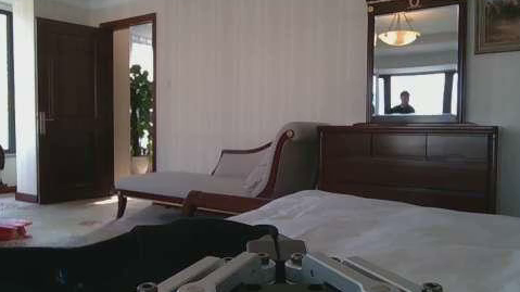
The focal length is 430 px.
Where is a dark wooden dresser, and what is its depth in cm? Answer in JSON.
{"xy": [428, 165], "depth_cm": 267.8}
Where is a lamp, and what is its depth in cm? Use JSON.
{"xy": [396, 37], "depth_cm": 317.1}
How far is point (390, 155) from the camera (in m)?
2.805
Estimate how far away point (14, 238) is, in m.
3.170
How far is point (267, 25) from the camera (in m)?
3.808
